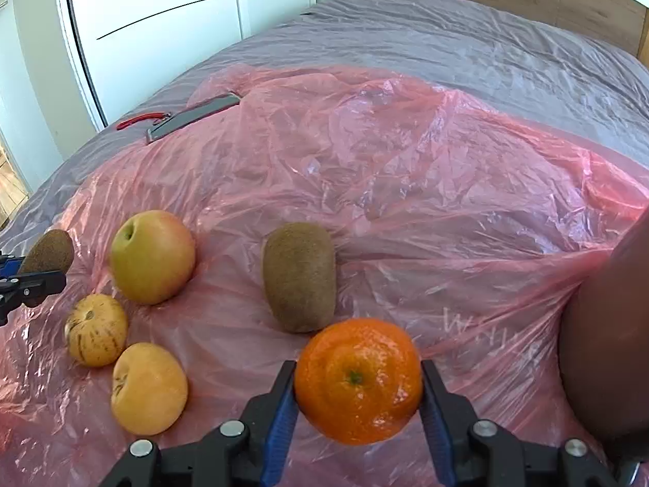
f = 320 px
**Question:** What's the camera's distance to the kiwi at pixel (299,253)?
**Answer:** Maybe 17.6 cm.

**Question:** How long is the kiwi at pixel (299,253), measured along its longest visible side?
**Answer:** It's 6.6 cm long.

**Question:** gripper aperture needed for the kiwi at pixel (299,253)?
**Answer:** About 4.2 cm across.

